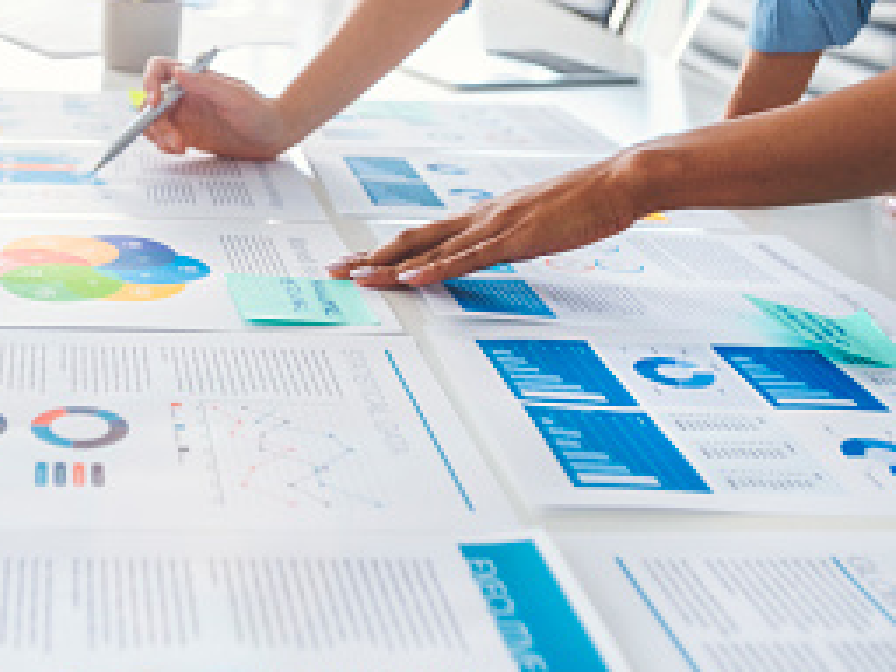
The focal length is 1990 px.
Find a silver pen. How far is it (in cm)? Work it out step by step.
Location: (152, 113)
Edges: (89, 173), (218, 50)
Apparent size = √((218 - 89)² + (173 - 50)²) = 178 px
Physical size ≈ 11.2 cm
Depth = focal length · physical size / apparent size = 1990 · 11.2 / 178 = 125.2 cm
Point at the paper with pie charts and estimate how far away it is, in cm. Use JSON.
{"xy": [145, 435], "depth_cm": 86.9}
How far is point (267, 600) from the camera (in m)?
0.761
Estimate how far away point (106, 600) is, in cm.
75.5
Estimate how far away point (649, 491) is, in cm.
84.9
